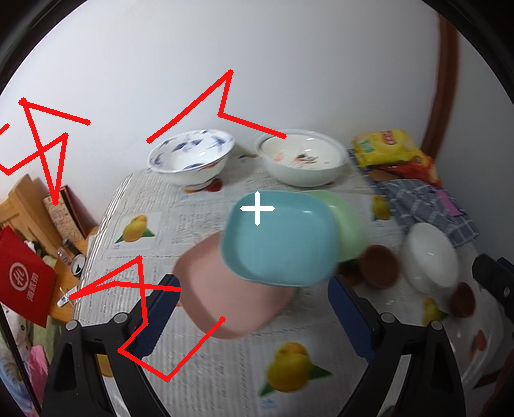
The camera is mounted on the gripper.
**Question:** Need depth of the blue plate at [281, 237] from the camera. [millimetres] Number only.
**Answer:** 267

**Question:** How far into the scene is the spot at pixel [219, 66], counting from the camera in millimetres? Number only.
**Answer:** 332

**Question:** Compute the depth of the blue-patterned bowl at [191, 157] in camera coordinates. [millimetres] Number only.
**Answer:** 441

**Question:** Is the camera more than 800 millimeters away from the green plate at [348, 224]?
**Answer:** no

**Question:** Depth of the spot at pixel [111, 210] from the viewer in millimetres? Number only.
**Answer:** 367

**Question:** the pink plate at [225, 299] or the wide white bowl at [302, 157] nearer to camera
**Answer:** pink plate

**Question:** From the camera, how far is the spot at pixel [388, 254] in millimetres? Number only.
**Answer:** 250

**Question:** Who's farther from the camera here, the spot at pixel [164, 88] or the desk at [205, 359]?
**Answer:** spot at pixel [164, 88]

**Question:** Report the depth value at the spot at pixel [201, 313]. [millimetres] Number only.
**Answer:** 226

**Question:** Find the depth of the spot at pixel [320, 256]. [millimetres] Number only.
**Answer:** 229

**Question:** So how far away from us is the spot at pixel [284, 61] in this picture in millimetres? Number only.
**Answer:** 335

